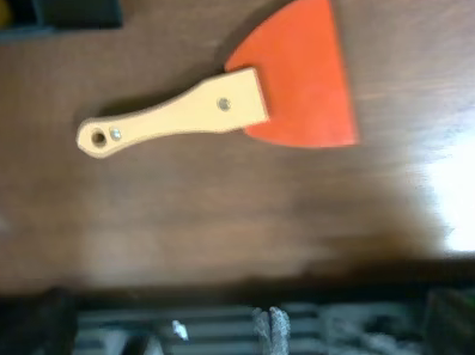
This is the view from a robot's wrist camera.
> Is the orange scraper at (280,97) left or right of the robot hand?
right
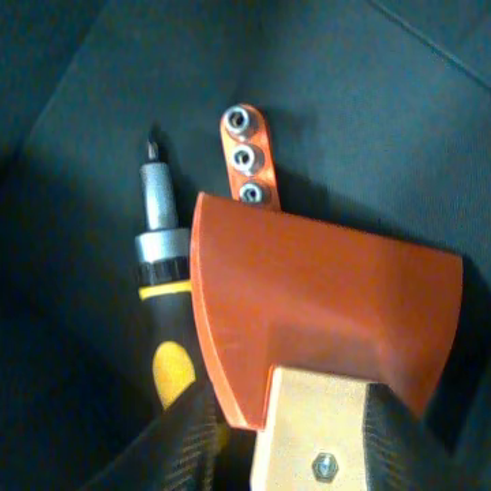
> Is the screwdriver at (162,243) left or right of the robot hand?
left
